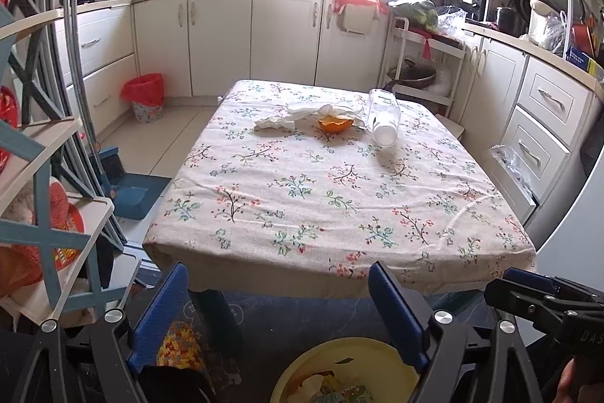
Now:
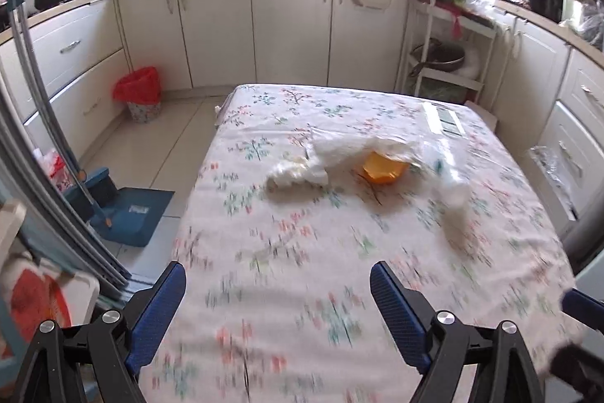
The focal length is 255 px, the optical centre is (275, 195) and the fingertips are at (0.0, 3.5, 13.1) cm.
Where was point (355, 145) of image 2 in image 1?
[316, 110]
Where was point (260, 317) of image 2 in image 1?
[245, 181]
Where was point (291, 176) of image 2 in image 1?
[270, 121]
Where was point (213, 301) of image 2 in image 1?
[215, 173]
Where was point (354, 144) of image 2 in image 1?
[315, 109]
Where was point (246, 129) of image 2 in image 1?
[242, 102]
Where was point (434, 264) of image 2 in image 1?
[367, 172]
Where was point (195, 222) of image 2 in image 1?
[206, 141]
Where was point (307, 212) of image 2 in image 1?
[280, 141]
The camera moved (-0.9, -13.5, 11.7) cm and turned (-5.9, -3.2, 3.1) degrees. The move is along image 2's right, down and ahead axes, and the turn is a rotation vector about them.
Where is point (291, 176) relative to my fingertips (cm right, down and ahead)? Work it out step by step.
Same point in image 1: (270, 121)
Lens distortion: small
Without the rotation = (270, 121) rotated by (5.9, 3.2, -3.1) degrees = (279, 92)
Parallax in y = 92 - 176 = -84 px
Pixels from centre = 92 - 195 = -103 px
Depth = (focal length · move down - pixels from centre · move ahead) / parallax = (255 · (-13.5) - (-103) · 11.7) / (-84) = (-3442.5 - (-1205.1)) / (-84) = -2237.4 / (-84) = 26.6 cm
Right of the camera = (x - centre x) · depth / focal length = (291 - 275) · 26.6 / 255 = 1.7 cm
Down from the camera = (y - centre y) · depth / focal length = (176 - 195) · 26.6 / 255 = -2.0 cm
From the fingertips = (right, down, depth) - fingertips = (1.7, -2.0, 26.6) - (0.0, 3.5, 13.1) = (1.7, -5.5, 13.5) cm
Between the fingers? no
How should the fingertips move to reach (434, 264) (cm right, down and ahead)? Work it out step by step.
Same point in image 1: (367, 172)
Lens distortion: too large to triangulate
Depth ≈ 19.6 cm
Right of the camera ≈ 14.6 cm
Down from the camera ≈ 6.4 cm
From the fingertips = (right, down, depth) - fingertips = (14.6, 6.4, 19.6) - (0.0, 3.5, 13.1) = (14.6, 2.9, 6.5) cm
Between the fingers? no
